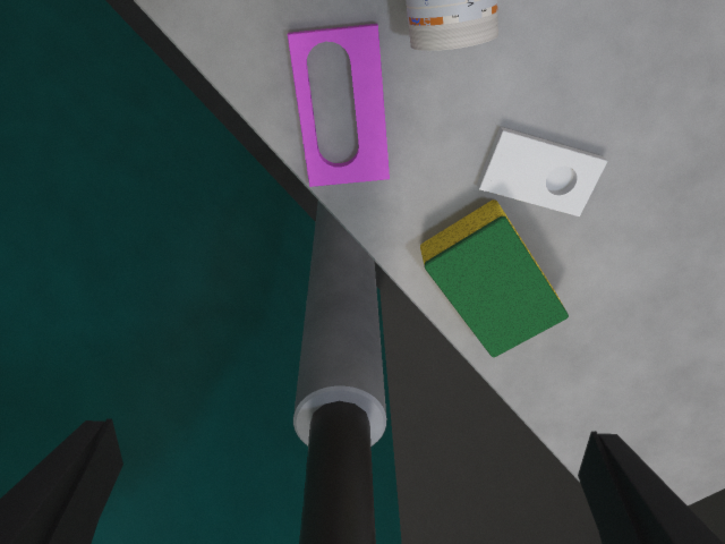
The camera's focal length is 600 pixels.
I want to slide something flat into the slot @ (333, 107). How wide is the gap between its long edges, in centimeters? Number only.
3.1
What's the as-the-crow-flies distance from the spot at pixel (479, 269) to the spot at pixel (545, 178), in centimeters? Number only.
8.6
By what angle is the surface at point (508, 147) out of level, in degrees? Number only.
0
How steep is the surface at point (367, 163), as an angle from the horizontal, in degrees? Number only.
0
